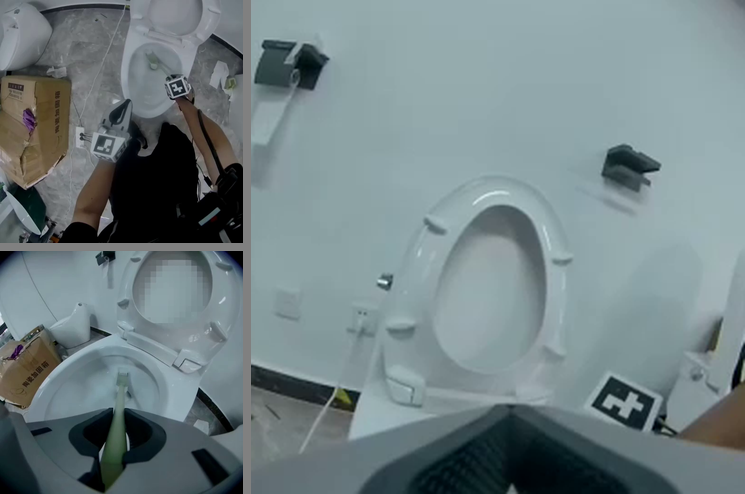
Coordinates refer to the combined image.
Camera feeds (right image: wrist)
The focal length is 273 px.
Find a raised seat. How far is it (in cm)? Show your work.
Pixel: (495, 196)
Endpoints: (391, 291), (566, 291)
Size in pixels = 566 - 391 = 175 px
Real size ≈ 32.1 cm
Distance from the camera = focal length × real size / size in pixels = 273 × 32.1 / 175 = 50.1 cm
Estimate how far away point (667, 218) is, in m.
1.00
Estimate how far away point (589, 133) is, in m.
0.86
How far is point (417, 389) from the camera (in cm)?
43.7
